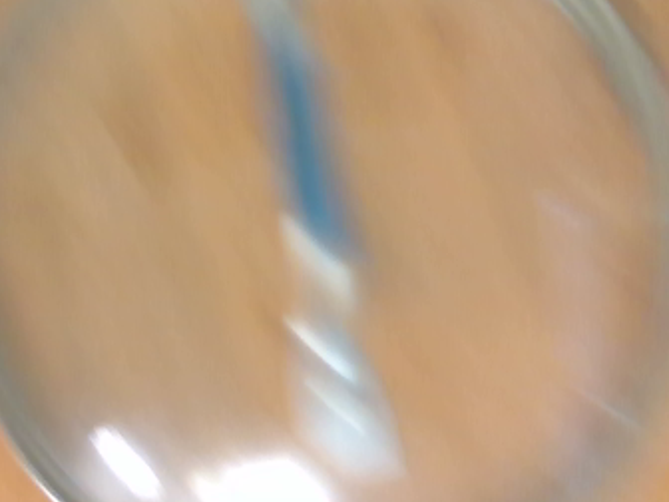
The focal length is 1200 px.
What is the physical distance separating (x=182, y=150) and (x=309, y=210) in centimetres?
3.4

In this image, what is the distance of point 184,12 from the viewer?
0.959 ft

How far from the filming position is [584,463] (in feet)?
0.893

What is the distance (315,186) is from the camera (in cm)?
28.4

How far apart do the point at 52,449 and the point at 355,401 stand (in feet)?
0.226

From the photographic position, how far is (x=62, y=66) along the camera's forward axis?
289mm

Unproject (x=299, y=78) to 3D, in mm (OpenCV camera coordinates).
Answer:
(-8, -42, 289)

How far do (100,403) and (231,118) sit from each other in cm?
7.4

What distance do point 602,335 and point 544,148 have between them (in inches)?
1.78

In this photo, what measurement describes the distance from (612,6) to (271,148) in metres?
0.087

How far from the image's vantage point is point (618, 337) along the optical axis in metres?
0.278

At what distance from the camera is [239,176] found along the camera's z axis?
0.934 ft

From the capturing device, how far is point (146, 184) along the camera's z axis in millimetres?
284

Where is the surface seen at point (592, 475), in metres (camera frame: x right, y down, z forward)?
(0.056, 0.049, 0.272)

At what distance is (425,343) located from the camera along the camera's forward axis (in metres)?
0.277

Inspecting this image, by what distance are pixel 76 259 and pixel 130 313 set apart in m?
0.018

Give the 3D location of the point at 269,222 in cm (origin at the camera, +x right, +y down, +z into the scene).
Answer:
(-1.5, -0.7, 28.3)

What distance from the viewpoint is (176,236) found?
0.282m
